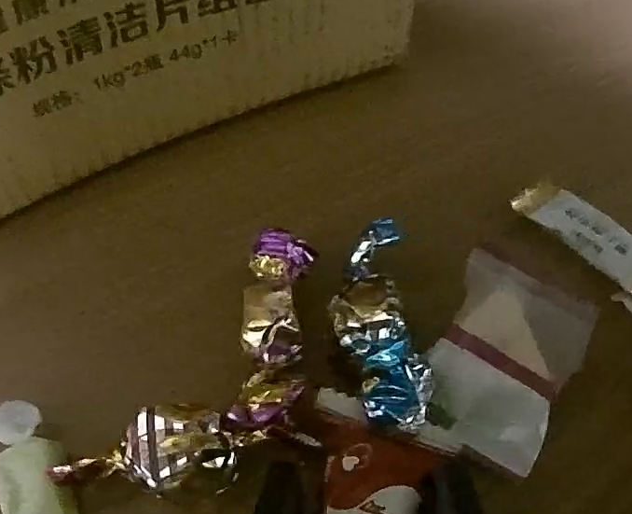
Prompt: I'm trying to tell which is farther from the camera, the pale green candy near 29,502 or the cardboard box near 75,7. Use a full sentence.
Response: Between the pale green candy near 29,502 and the cardboard box near 75,7, the one lying at greater depth is the cardboard box.

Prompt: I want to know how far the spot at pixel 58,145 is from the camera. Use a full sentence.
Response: The z-distance from the camera to the spot at pixel 58,145 is 0.174 m.

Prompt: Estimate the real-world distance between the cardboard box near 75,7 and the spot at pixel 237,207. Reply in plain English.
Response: Straight-line distance, the cardboard box near 75,7 to the spot at pixel 237,207: 0.082 m.

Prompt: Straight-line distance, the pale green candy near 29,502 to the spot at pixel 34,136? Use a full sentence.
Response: From the pale green candy near 29,502 to the spot at pixel 34,136 it is 0.111 m.

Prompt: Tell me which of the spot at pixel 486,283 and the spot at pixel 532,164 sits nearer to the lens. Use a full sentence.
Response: Between the spot at pixel 532,164 and the spot at pixel 486,283, the nearer to the camera turns out to be the spot at pixel 486,283.

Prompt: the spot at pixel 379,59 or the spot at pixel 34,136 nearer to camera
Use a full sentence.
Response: In the depth comparison of the spot at pixel 379,59 and the spot at pixel 34,136, the closer one is the spot at pixel 34,136.

